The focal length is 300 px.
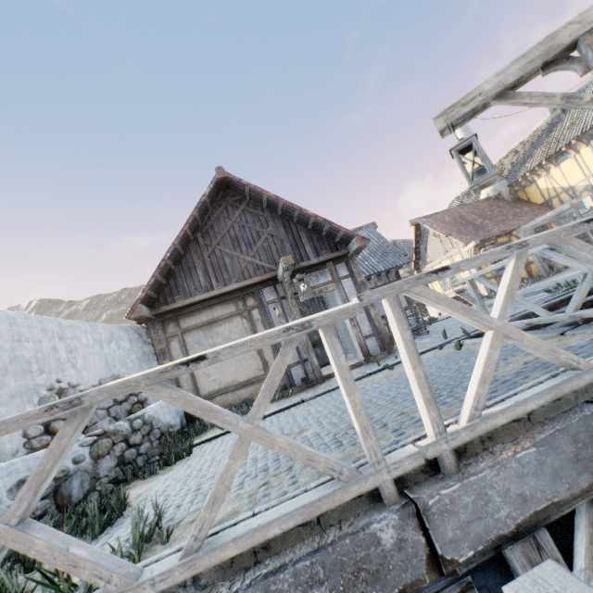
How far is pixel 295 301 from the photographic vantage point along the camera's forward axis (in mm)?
7762

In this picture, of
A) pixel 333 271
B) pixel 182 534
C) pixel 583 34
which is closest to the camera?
pixel 182 534

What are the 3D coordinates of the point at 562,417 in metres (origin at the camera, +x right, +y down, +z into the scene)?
(1.72, 0.78, 1.92)

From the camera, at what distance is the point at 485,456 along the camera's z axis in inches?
71.1

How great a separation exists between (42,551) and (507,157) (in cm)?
2717

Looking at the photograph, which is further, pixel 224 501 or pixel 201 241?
pixel 201 241

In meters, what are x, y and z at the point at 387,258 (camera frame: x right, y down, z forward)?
(4.33, -1.83, 14.08)

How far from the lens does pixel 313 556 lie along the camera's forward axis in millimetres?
1504

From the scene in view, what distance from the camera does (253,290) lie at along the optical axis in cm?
797

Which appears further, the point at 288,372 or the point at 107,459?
the point at 288,372

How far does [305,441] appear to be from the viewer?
11.0ft

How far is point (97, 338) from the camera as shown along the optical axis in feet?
19.5

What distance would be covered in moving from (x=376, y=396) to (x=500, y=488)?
2543 millimetres

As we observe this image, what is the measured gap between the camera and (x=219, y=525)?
2.17 metres

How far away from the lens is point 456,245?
16.0 meters

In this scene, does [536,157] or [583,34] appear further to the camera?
[536,157]

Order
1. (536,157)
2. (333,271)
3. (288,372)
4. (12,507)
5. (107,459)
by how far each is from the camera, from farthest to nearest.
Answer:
(536,157)
(333,271)
(288,372)
(107,459)
(12,507)

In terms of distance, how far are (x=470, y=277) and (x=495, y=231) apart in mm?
13152

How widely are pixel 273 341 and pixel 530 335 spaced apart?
1717 millimetres

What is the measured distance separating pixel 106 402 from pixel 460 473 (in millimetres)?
5944

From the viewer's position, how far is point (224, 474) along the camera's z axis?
1.61 meters

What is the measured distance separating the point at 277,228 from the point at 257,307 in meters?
2.25

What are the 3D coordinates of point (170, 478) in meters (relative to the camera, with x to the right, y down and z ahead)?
(-1.67, 2.40, 3.91)
